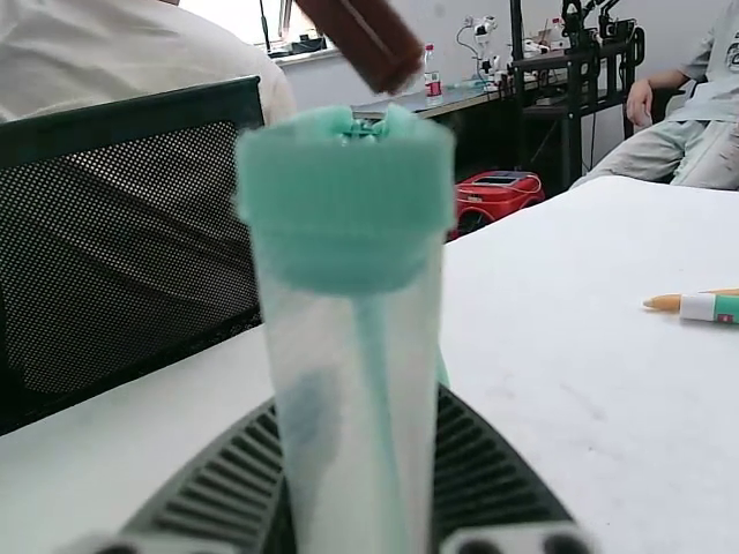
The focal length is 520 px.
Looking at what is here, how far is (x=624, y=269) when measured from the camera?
0.447m

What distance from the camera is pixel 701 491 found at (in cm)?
24.2

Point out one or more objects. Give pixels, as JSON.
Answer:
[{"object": "pouch", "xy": [346, 346]}]

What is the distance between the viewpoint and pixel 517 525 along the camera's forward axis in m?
0.113

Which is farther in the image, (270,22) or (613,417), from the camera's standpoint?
(270,22)

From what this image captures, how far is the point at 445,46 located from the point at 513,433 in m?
2.560

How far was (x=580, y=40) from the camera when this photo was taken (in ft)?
5.903

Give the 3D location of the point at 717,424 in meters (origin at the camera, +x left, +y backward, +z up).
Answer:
(-0.183, -0.276, -0.078)

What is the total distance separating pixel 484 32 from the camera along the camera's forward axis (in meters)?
2.515

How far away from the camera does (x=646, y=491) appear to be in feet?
0.817

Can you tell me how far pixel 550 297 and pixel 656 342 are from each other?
9.7 centimetres

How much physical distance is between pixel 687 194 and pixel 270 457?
58.7 centimetres

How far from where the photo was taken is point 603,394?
1.036 feet

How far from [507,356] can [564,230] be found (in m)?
0.234

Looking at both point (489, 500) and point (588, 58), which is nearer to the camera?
point (489, 500)

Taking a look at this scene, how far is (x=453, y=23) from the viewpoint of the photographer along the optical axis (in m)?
2.543

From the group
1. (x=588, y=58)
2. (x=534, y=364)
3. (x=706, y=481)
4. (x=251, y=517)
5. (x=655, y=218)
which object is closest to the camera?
(x=251, y=517)

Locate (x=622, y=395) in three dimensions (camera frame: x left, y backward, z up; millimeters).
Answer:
(-150, -311, -70)
